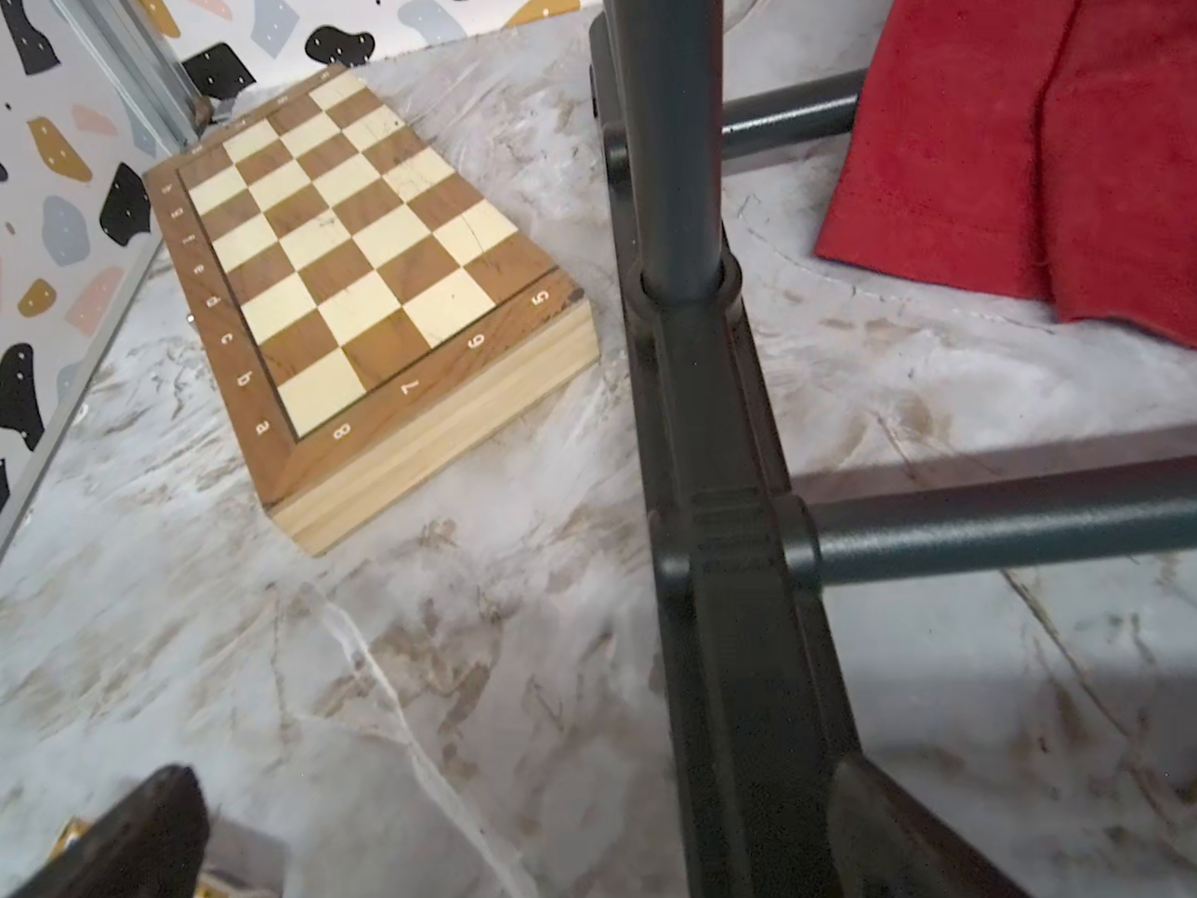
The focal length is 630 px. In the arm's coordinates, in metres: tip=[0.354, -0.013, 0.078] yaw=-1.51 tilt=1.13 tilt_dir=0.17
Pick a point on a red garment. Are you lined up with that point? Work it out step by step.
Red garment: at (1137, 140)
Where the gripper would land, going straight down: (580, 845)
Gap right in the picture ≈ 0.186 m
Gap up in the picture ≈ 0.166 m
Picture right, in the arm's axes = (cos(yaw), sin(yaw)) = (cos(-1.51), sin(-1.51)) = (0.061, -0.998)
Picture up, in the arm's axes = (-sin(yaw), cos(yaw)) = (0.998, 0.061)
Move = gap right × picture right + gap up × picture up = 0.186 × (0.061, -0.998) + 0.166 × (0.998, 0.061) = (0.177, -0.176) m
New position = tip + move = (0.354, -0.013) + (0.177, -0.176) = (0.531, -0.189) m
Length of the move = √(0.177² + (-0.176)²) = 0.250 m
Lined up (within 0.02 m)? 0.250 ≥ 0.02, so no
